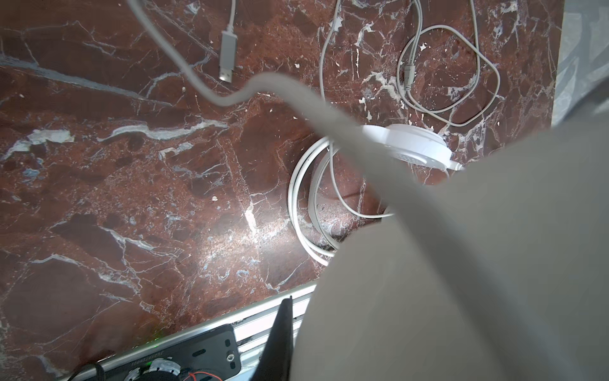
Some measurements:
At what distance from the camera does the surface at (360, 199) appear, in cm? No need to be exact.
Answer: Depth: 34 cm.
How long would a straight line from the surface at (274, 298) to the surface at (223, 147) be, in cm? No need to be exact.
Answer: ~21 cm
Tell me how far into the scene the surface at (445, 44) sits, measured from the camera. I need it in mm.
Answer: About 357 mm.
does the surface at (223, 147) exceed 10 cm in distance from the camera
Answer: Yes
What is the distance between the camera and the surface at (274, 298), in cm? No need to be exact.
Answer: Somewhere near 32 cm.
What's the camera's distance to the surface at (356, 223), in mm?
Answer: I'd say 347 mm.
